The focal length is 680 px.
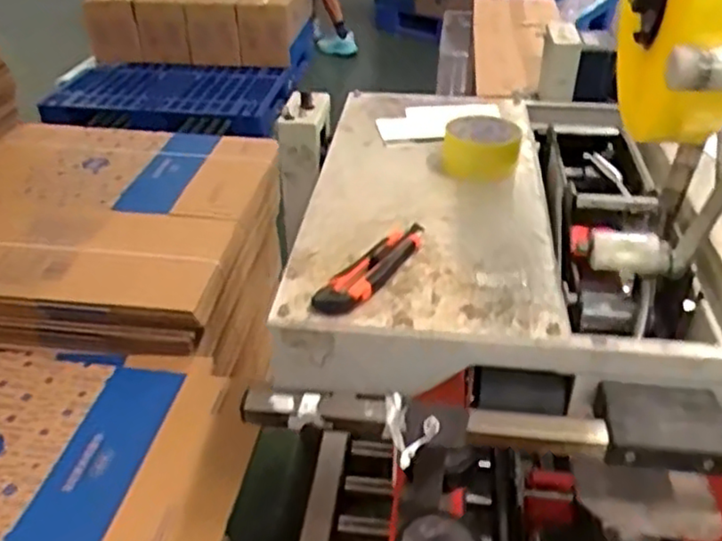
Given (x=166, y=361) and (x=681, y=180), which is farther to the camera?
(x=166, y=361)

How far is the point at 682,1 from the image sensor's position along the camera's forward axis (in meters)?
0.504

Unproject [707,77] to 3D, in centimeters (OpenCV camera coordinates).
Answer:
(23.9, -13.3, 46.6)

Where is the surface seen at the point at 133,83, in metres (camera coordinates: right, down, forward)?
(-0.896, -0.740, 2.689)

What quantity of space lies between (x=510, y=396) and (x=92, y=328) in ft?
2.004

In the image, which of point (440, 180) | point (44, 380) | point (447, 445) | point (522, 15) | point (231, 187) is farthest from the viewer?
point (522, 15)

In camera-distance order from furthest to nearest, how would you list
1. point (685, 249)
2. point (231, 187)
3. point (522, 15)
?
point (522, 15) > point (231, 187) > point (685, 249)

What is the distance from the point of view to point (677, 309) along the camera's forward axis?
0.688 metres

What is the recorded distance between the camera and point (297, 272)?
656mm

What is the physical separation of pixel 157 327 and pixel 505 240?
518 mm

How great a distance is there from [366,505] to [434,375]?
483 mm

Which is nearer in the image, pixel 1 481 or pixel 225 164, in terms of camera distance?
pixel 1 481

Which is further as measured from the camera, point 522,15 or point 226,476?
point 522,15

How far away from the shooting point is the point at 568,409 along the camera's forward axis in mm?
617

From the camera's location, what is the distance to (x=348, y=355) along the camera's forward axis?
605 millimetres

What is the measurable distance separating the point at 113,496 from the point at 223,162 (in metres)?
0.738

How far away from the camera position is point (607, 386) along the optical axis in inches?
23.52

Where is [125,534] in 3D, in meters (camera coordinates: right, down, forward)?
(-0.265, 0.297, 0.767)

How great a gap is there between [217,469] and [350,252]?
35.0cm

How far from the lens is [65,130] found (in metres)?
1.168

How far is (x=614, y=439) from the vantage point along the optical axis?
1.813 ft

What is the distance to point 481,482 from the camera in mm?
1053

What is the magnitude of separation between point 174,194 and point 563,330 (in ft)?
3.168
